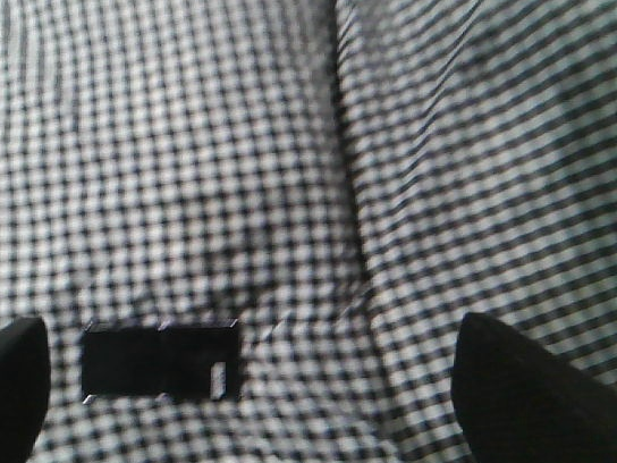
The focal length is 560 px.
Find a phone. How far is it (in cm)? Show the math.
Location: (160, 362)
Opposite edges: (79, 363), (240, 359)
Size in the image = √((240 - 79)² + (363 - 359)²) = 161 px
True size ≈ 16.4 cm
Depth = focal length · true size / size in the image = 560 · 16.4 / 161 = 57.0 cm
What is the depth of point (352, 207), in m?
0.60
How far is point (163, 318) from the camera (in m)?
0.57
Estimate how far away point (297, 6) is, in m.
0.63
